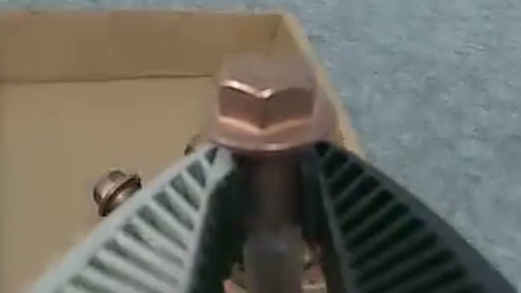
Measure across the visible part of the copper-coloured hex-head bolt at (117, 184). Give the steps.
Actual span ≈ 1.6 cm
Opposite edges: (96, 202), (130, 174)
Apparent span = √((130 - 96)² + (202 - 174)²) = 44 px
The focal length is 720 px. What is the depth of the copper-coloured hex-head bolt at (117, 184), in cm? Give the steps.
Distance = focal length · actual span / apparent span = 720 · 1.6 / 44 = 26.2 cm
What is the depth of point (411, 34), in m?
0.444
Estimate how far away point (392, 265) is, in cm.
9.2
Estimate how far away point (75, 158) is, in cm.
29.9
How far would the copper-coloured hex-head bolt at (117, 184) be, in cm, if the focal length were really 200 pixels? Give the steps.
Distance = focal length · actual span / apparent span = 200 · 1.6 / 44 = 7.3 cm
